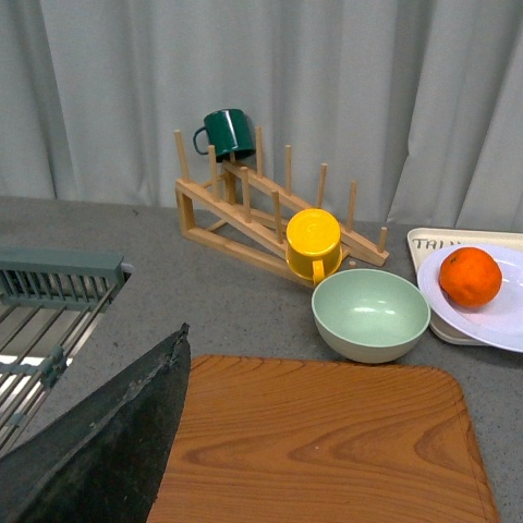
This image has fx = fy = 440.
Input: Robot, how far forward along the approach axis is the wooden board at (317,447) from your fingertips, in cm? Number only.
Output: 18.4
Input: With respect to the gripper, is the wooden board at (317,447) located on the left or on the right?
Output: left
